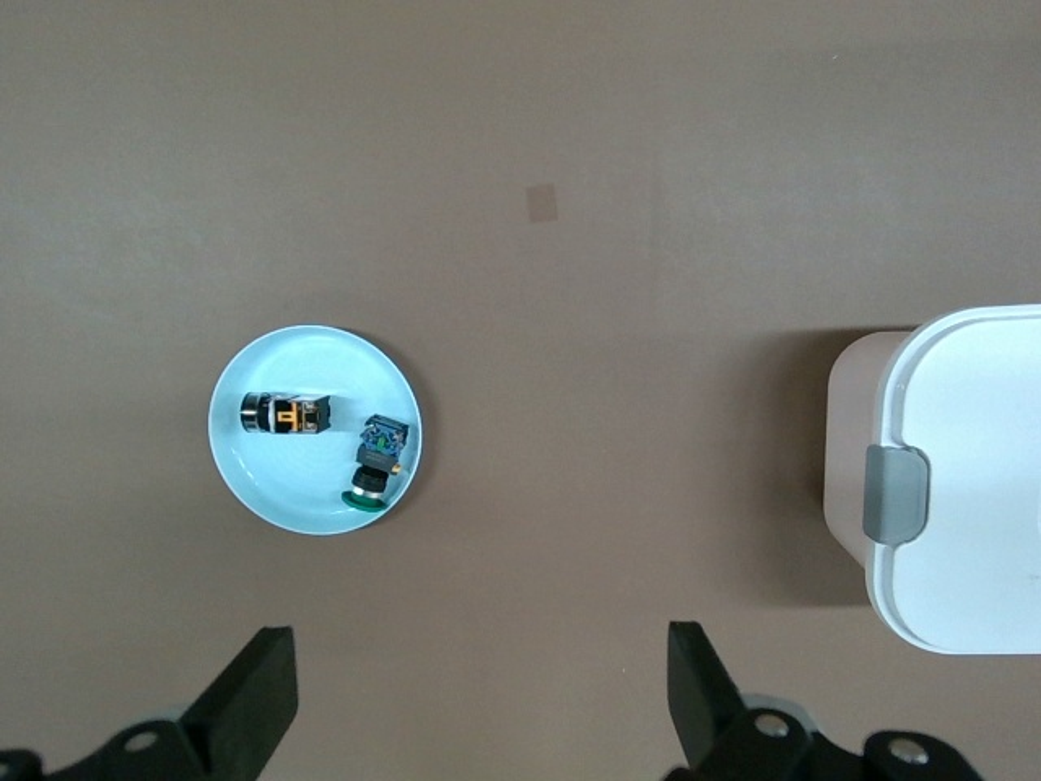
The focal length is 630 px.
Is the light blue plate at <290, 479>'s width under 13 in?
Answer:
yes
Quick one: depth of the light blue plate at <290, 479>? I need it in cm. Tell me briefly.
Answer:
The distance from the camera to the light blue plate at <290, 479> is 56.4 cm.
